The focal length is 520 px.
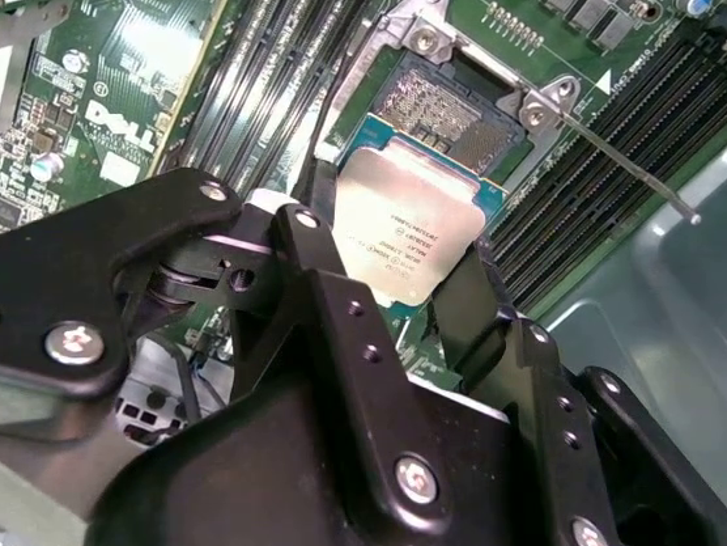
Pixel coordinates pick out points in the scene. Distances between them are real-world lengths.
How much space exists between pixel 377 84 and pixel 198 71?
6.1 centimetres

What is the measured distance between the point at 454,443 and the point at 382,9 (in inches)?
5.43

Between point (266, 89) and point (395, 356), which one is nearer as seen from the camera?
point (395, 356)

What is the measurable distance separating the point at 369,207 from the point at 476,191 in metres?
0.031

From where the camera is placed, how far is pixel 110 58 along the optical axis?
0.174 m

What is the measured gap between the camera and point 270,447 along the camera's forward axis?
64 millimetres

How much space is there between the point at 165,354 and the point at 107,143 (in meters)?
0.125

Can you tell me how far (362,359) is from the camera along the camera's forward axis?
0.246ft

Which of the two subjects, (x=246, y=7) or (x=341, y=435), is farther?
(x=246, y=7)

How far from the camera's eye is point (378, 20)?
0.161m

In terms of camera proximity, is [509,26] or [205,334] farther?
[205,334]

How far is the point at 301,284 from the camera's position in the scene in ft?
0.291

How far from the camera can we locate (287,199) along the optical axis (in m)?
0.123

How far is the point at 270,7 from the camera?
162mm

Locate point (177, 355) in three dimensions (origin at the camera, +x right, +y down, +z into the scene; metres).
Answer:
(-0.085, 0.038, 0.236)

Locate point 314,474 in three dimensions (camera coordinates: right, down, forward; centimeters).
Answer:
(-0.6, 2.5, 6.4)

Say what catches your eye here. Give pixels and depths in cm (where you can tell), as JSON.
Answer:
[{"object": "thin metal lever", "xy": [629, 164]}, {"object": "cpu", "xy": [411, 225], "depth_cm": 14.9}]

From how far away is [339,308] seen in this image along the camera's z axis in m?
0.082
